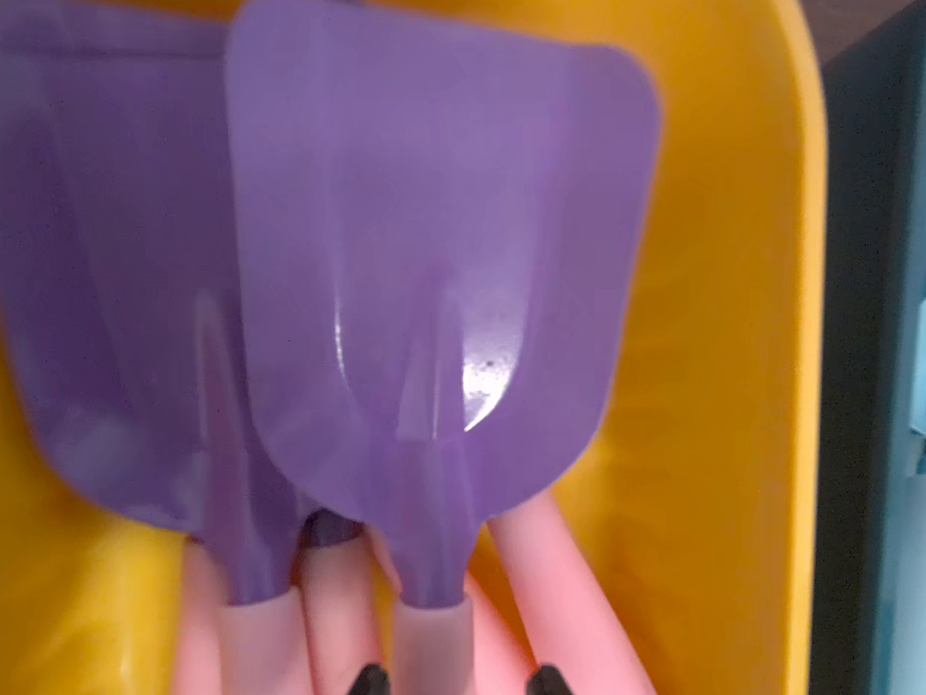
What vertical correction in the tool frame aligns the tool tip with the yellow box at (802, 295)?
It's 5.6 cm up.
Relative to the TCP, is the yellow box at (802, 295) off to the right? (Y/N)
Y
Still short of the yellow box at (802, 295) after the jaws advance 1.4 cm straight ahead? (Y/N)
Y
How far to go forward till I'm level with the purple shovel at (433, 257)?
Estimated 2.9 cm.
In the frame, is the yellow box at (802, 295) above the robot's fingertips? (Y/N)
Y.
